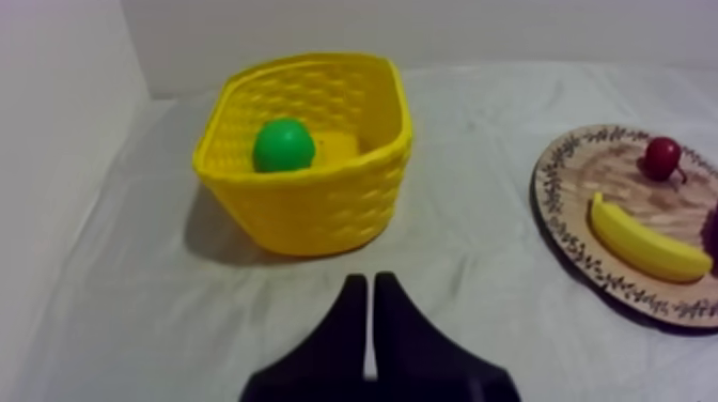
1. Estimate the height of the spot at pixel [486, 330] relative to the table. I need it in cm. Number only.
0
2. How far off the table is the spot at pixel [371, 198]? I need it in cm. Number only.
7
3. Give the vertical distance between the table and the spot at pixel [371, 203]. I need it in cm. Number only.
6
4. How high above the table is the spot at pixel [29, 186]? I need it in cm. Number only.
10
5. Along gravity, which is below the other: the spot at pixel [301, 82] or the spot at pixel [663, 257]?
spot at pixel [663, 257]
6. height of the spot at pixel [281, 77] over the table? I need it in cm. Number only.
9
